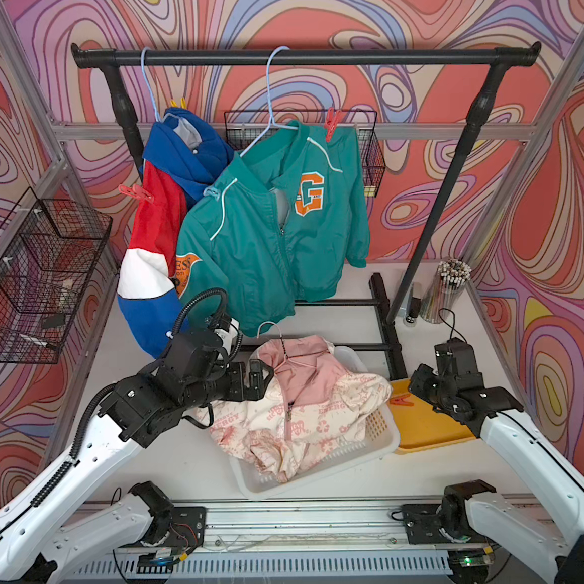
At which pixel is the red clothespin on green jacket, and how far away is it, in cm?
(332, 114), 91.1 cm
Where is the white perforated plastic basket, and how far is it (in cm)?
(378, 438), 82.7 cm
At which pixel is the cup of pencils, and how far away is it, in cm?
(452, 276), 94.6 cm
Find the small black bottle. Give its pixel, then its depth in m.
(414, 307), 1.051 m
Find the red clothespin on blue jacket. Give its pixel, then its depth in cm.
(142, 194), 54.6 cm
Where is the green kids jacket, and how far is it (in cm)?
(281, 225), 73.6 cm
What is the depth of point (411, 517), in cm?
75.5
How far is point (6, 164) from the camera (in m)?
0.777
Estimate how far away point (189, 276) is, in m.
0.674
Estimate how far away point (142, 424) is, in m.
0.454
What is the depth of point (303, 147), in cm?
65.6
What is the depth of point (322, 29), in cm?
78.1
